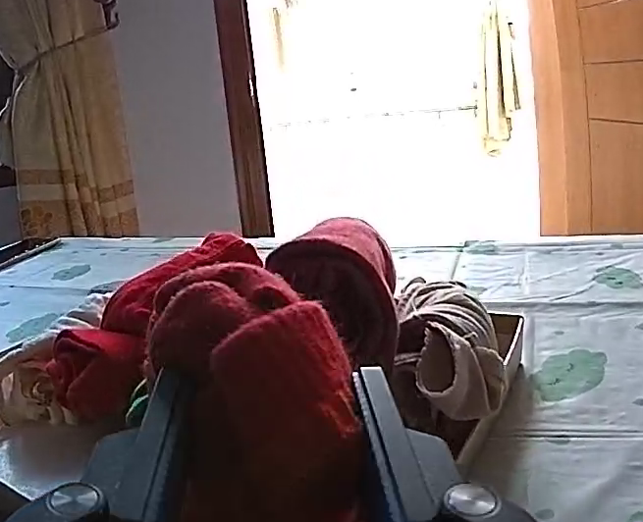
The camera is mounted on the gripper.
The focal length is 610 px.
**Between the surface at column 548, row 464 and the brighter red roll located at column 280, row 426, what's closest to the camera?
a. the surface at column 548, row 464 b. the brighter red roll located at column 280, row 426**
b

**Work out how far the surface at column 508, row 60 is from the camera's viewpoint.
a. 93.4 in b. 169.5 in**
a

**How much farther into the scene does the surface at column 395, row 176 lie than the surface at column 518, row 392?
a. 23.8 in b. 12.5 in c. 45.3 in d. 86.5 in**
d

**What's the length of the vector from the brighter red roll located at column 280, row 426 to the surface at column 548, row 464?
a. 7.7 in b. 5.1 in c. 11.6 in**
a

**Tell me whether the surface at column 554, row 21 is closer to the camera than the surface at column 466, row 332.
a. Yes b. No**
b

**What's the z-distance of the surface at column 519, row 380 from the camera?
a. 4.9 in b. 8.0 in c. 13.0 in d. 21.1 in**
c

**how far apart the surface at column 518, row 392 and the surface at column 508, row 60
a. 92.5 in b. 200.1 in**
a

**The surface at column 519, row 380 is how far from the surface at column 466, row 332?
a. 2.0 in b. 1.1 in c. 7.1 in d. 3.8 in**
d

